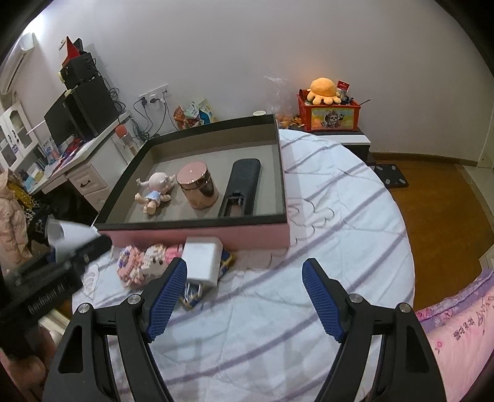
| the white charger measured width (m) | 0.040 |
